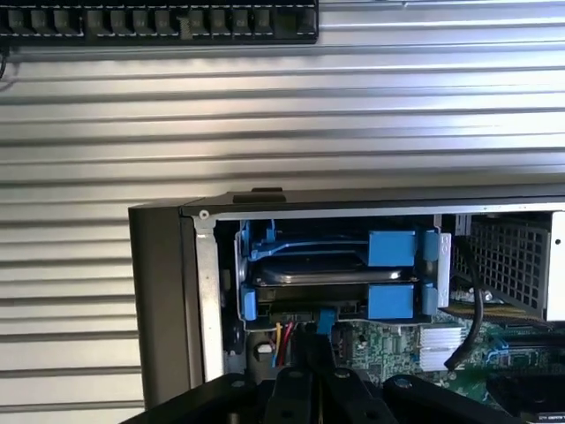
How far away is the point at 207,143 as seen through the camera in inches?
13.72

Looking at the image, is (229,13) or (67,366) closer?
(229,13)

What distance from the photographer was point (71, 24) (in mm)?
303

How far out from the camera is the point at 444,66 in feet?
1.132

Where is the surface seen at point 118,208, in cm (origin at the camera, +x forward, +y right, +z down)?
(35.4, -16.7, -0.8)

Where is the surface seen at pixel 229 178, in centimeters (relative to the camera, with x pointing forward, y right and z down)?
(35.3, -5.3, -3.8)

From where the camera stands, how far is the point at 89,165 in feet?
1.143

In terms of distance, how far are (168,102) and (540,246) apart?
1.070 feet

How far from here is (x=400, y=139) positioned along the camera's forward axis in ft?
1.155

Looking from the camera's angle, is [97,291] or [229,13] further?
[97,291]

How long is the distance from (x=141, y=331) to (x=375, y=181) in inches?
10.21

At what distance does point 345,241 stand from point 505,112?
0.258 meters

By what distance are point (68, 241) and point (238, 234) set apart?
0.250 meters

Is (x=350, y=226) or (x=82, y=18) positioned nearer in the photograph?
(x=350, y=226)

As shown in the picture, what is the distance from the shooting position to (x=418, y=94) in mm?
347

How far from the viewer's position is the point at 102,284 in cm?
36.2

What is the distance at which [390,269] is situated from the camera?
0.211 metres
